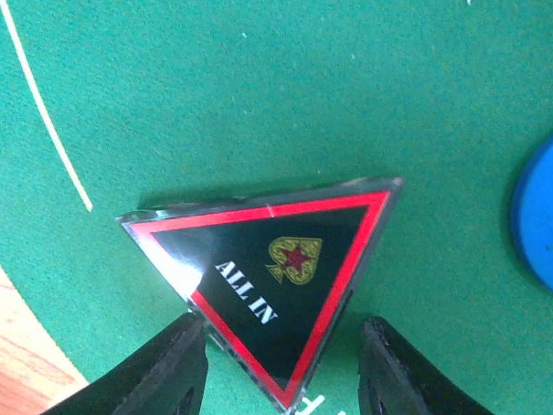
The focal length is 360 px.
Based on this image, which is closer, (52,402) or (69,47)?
(69,47)

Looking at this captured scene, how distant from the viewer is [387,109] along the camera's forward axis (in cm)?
8.2

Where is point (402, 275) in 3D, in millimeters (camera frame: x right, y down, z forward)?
(32, 17, 89)

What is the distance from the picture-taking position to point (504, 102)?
0.079 meters

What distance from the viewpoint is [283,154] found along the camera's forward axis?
0.288ft

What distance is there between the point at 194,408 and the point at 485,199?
0.086 meters

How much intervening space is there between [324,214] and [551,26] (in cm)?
6.3

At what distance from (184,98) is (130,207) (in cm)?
3.3

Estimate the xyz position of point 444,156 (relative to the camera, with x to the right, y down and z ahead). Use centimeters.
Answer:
(3.9, -1.2, 8.3)

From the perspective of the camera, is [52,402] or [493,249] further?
[52,402]

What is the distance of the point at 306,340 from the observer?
8.5cm

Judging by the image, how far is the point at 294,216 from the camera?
7.9 centimetres

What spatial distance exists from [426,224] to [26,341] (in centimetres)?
12.4

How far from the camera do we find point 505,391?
91 millimetres

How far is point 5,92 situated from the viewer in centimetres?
9.5

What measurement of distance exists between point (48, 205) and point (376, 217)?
0.088m

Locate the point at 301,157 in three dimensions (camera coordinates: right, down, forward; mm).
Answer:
(6, -12, 87)

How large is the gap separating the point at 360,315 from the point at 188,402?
4.7cm

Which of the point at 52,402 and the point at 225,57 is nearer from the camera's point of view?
the point at 225,57

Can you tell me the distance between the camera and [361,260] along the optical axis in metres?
0.081

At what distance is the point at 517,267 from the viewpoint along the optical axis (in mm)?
85
